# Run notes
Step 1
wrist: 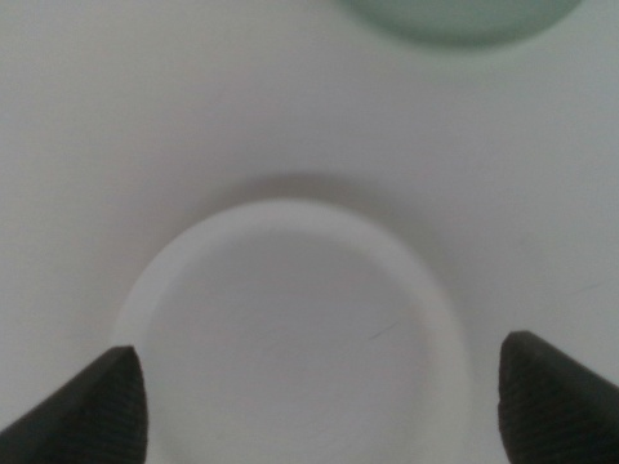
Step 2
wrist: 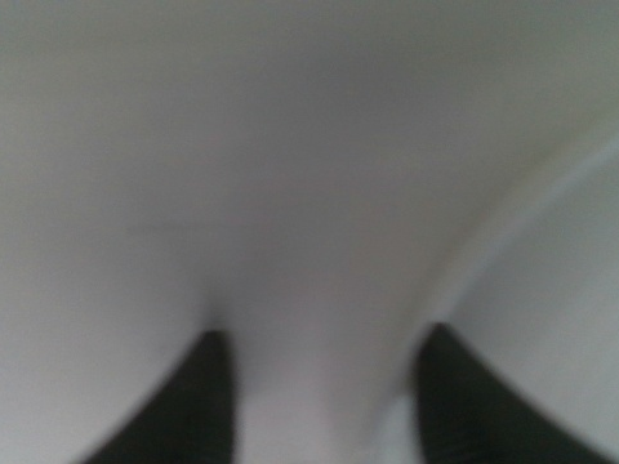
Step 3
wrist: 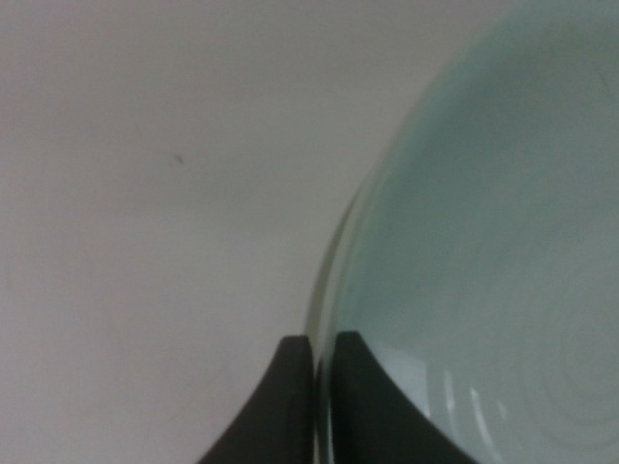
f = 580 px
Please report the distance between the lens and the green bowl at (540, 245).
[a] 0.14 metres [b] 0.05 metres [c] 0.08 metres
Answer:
a
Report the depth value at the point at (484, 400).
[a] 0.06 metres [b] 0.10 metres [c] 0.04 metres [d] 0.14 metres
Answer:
d
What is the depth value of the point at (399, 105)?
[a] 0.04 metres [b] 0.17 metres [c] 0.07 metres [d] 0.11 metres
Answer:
b
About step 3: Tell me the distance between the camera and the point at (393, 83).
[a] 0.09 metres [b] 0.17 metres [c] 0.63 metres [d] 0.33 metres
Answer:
b
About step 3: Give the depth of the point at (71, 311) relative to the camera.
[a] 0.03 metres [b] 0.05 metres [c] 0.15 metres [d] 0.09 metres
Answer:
c
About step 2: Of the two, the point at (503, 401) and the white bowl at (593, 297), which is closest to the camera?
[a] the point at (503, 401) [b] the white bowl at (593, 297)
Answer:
a
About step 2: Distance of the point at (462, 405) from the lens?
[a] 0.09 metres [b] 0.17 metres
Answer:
a
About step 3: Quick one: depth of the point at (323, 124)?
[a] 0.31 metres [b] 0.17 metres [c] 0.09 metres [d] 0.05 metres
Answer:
b
